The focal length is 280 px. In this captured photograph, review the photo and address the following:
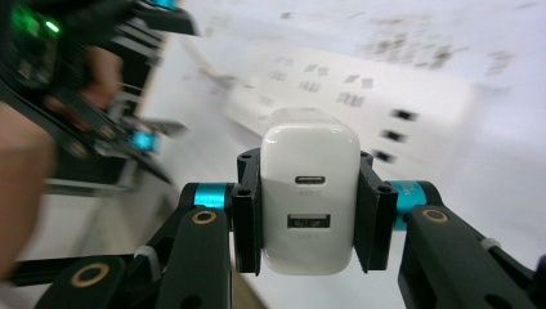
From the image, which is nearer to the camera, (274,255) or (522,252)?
(274,255)

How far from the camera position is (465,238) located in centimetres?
6.2

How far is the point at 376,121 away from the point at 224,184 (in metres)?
0.126

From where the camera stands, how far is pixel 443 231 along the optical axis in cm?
6.5

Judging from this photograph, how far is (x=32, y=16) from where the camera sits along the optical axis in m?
0.182

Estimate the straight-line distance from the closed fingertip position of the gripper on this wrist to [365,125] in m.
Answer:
0.093

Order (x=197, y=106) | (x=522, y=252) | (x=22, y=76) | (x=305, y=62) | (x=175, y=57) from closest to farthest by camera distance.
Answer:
(x=522, y=252) < (x=22, y=76) < (x=305, y=62) < (x=197, y=106) < (x=175, y=57)

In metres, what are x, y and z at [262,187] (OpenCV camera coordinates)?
(-0.003, 0.011, 0.089)

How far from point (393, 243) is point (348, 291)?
0.160ft

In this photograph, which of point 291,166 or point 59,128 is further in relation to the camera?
point 59,128

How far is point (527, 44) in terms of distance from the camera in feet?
0.520

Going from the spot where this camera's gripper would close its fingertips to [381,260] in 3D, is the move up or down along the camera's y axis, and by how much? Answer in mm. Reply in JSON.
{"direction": "down", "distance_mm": 25}

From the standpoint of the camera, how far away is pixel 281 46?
0.260 m

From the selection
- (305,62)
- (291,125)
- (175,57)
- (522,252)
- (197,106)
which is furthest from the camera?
(175,57)

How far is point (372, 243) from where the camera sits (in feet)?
0.266

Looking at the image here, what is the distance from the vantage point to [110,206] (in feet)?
7.758

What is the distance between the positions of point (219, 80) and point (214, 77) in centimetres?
1.5

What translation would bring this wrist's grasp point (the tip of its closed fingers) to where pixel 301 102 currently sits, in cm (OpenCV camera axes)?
(1.5, -4.9, 11.6)

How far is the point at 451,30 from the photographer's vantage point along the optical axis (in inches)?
7.41

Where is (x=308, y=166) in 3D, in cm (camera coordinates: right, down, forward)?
(1.1, 0.4, 8.6)

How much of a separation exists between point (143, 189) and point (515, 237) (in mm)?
2144

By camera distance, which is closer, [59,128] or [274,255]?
[274,255]

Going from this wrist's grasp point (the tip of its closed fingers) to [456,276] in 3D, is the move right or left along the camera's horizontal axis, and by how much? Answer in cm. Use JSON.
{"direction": "right", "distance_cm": 2.5}

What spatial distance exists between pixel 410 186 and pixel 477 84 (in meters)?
0.129

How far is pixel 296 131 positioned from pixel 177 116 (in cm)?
39.4

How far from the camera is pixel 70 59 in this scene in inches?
7.62

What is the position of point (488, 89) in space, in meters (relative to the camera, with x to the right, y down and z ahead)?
(0.129, -0.039, 0.166)
